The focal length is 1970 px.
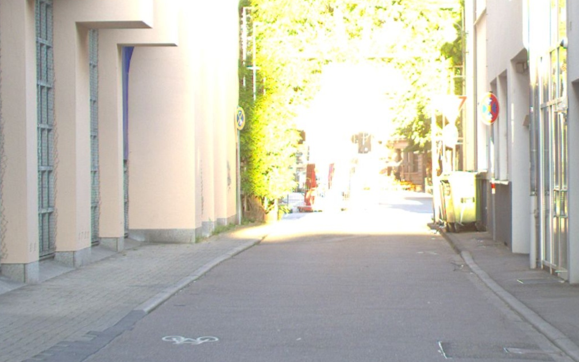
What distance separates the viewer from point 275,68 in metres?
54.6

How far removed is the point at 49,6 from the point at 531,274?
7.87 meters

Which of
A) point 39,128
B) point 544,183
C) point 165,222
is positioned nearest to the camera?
point 39,128

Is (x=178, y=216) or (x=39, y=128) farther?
(x=178, y=216)

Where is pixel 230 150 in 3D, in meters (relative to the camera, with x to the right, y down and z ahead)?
(-1.31, -0.68, 44.06)

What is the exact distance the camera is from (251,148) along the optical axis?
5099cm

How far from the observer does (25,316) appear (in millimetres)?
19017

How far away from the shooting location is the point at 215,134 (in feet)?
128

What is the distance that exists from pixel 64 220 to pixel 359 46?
26654mm

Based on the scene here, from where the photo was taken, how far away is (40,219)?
24900 millimetres

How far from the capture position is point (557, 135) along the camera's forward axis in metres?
28.9

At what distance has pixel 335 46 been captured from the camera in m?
54.4

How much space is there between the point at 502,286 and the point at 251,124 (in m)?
25.1

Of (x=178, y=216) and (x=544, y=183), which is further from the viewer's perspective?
(x=178, y=216)

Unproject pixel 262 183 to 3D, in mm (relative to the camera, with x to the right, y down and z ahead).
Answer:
(-750, 58, 53789)

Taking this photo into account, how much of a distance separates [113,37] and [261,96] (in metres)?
20.3

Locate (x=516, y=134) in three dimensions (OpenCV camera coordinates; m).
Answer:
(4.73, -0.97, 40.97)

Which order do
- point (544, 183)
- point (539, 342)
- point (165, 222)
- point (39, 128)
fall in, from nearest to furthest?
point (539, 342) → point (39, 128) → point (544, 183) → point (165, 222)

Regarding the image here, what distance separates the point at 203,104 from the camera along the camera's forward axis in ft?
127

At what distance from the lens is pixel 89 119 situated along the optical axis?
29.3 metres

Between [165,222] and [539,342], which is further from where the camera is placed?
[165,222]

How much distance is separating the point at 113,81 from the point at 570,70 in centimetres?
950

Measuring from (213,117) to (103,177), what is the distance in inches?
363
